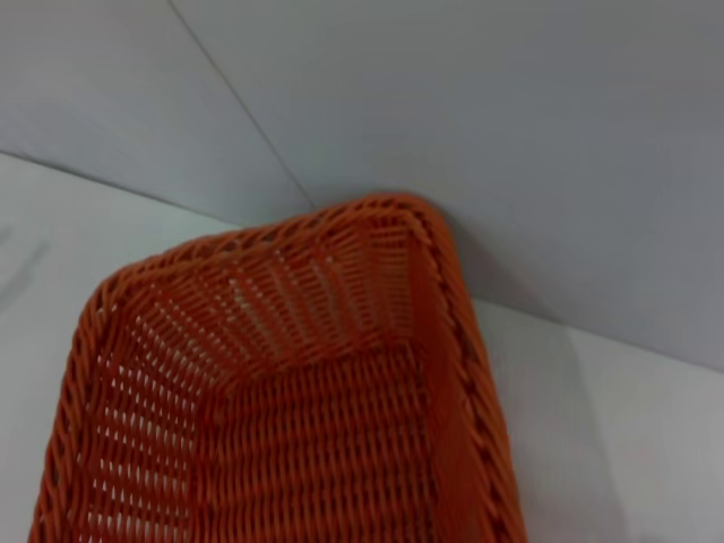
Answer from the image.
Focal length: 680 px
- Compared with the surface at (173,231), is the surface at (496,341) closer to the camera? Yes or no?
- Yes
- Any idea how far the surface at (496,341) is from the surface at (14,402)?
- Looks like 14.4 inches.
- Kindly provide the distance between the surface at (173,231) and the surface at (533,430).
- That's roughly 12.4 inches.
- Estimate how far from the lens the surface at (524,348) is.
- The camera is 16.2 inches from the surface at (524,348).
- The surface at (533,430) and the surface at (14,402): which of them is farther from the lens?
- It's the surface at (14,402).
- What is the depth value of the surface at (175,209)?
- Depth: 21.8 inches.
